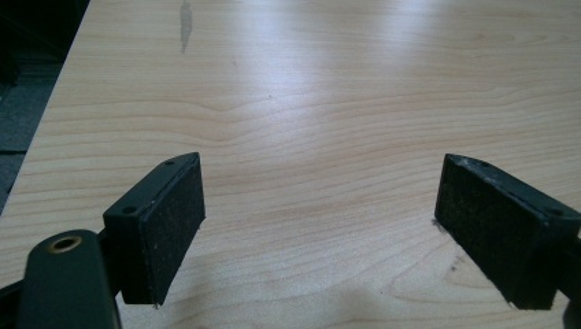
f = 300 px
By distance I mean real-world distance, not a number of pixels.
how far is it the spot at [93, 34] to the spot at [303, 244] About 20.9 centimeters.
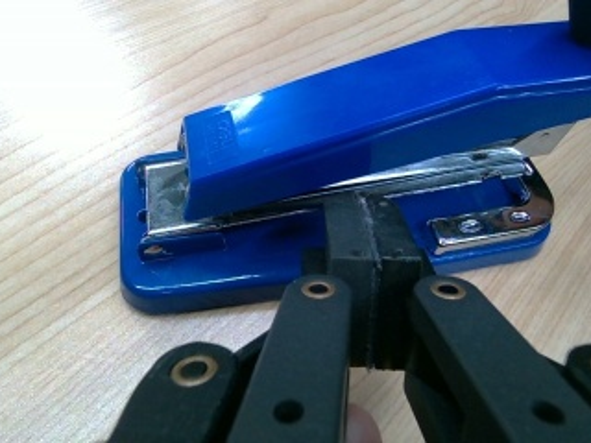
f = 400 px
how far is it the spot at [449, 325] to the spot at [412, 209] About 7.2 centimeters.
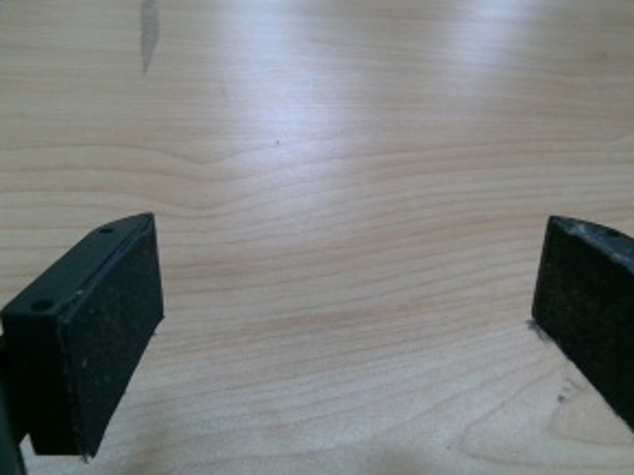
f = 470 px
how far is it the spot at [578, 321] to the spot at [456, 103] About 18.0 centimeters.
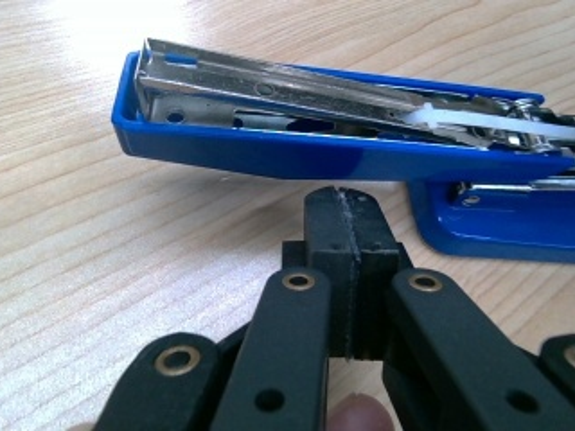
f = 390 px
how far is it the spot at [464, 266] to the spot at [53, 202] About 12.0 centimeters.
